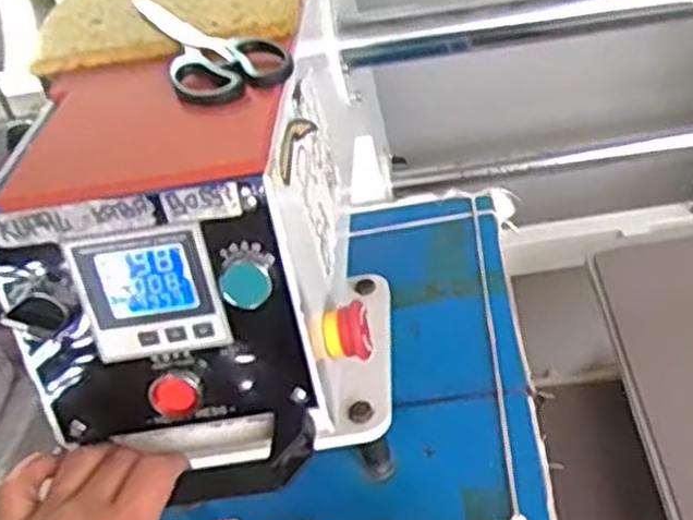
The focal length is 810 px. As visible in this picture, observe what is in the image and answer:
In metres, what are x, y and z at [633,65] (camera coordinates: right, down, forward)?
(0.471, -0.319, 1.287)

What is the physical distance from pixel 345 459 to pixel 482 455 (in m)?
0.11

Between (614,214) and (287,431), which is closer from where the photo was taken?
(287,431)

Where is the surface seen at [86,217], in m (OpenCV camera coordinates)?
(-0.133, -0.021, 0.469)

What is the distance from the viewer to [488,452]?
0.65 m

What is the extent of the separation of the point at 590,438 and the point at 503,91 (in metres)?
0.61

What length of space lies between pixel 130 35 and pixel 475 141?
77.8 cm

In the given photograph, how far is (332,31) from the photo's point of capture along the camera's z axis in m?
0.79

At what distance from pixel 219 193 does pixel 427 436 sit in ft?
1.04

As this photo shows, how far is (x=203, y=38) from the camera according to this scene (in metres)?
0.60

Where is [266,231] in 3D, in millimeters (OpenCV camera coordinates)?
(-41, -15, 462)

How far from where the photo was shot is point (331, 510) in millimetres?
653

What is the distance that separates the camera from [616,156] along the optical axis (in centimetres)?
107.6

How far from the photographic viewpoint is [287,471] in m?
0.49

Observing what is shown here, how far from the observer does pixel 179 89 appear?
1.735 feet

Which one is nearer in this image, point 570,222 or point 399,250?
point 399,250

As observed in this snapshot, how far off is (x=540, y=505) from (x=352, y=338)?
22.2 centimetres

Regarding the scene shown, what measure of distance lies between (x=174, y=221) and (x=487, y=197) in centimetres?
57.3

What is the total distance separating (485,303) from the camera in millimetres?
801

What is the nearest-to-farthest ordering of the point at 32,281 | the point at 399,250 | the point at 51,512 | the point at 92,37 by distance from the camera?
1. the point at 51,512
2. the point at 32,281
3. the point at 92,37
4. the point at 399,250

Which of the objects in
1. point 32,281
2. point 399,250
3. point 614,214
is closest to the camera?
point 32,281

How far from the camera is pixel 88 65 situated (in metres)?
0.60

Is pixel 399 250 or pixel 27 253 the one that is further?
pixel 399 250
